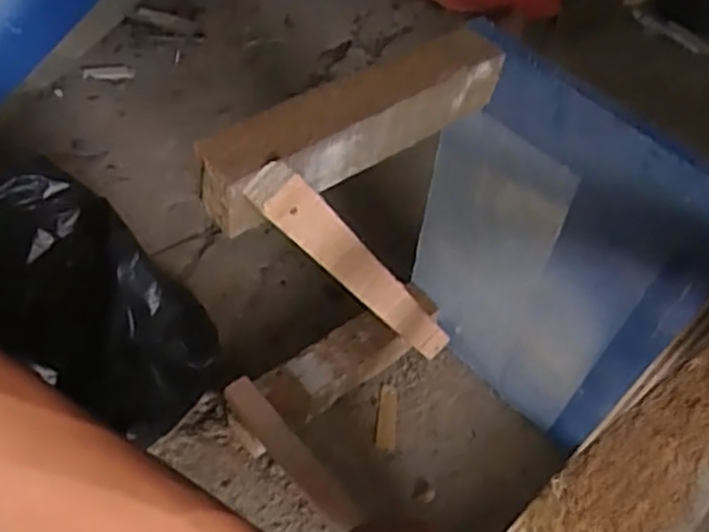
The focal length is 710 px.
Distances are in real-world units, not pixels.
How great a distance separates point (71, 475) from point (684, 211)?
1.093ft

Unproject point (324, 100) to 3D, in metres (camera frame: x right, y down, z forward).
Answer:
(-0.016, -0.092, 0.391)

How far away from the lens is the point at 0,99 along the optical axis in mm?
729

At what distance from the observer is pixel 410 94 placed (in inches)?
15.64

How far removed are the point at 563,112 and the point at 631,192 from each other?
0.062 m

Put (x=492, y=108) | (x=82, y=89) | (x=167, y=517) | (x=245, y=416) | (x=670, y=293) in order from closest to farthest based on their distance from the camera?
(x=167, y=517) < (x=670, y=293) < (x=492, y=108) < (x=245, y=416) < (x=82, y=89)

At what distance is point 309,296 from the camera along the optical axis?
26.81 inches

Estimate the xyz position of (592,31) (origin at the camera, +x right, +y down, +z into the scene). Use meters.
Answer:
(0.354, -0.348, 1.051)

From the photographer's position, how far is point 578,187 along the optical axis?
443mm

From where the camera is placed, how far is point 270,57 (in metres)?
0.981

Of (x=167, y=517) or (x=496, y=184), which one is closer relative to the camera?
(x=167, y=517)

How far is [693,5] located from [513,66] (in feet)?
2.809

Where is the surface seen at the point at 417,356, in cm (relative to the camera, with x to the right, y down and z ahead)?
(5.6, 8.1, 63.3)

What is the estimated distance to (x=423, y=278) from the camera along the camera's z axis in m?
0.623

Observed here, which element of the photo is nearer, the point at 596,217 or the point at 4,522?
the point at 4,522

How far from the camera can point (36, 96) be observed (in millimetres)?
808

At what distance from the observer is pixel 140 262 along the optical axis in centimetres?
52.8

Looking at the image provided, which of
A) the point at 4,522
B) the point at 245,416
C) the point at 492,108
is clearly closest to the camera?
the point at 4,522

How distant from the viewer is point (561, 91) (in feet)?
1.376

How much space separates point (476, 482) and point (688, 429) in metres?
0.309

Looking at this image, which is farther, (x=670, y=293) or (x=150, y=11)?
(x=150, y=11)

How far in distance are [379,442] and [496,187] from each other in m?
0.226

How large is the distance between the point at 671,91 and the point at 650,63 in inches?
2.82
